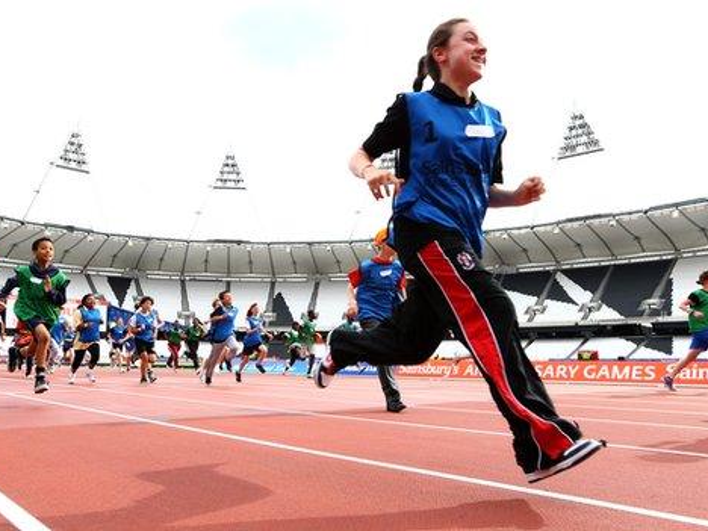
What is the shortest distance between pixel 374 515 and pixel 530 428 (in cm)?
71

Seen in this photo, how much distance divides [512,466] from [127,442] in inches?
100

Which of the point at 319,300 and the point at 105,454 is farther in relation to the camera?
the point at 319,300

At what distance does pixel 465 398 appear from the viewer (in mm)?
10765

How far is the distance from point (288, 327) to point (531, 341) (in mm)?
18661

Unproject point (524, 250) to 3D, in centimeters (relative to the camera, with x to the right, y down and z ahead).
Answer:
(1210, -108, 4945)

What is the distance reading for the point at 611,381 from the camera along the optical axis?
68.0 feet

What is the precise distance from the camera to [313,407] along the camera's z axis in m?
8.10

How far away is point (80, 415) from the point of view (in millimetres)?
6568

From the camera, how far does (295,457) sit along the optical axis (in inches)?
155

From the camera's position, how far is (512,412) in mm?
2783

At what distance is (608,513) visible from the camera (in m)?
2.56

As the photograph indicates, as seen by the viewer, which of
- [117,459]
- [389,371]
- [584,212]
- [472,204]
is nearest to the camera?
[472,204]

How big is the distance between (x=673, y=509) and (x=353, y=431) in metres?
3.03

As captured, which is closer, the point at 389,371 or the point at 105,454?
the point at 105,454

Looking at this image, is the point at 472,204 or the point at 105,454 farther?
the point at 105,454

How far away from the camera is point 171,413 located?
22.6 feet

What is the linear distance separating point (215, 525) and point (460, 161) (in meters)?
1.87

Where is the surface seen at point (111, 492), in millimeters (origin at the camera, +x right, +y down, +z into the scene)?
(-1061, 993, 2910)

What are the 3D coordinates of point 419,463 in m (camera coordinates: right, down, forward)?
(0.36, 1.09, 3.76)

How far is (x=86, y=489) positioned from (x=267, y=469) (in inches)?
36.4

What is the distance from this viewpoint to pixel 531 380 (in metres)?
2.85

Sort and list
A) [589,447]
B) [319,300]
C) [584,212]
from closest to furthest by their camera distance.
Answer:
[589,447] → [584,212] → [319,300]
